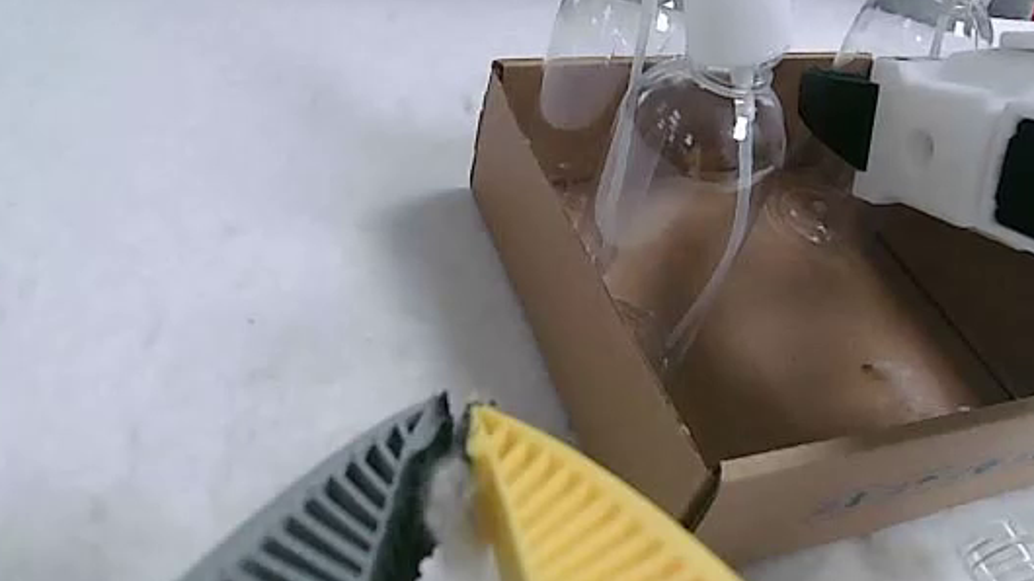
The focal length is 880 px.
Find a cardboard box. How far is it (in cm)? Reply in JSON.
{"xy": [917, 369], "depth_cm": 29.6}
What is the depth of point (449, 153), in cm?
33.2
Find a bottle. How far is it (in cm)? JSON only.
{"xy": [697, 149], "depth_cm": 21.2}
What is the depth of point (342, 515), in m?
0.103
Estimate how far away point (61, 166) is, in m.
0.287
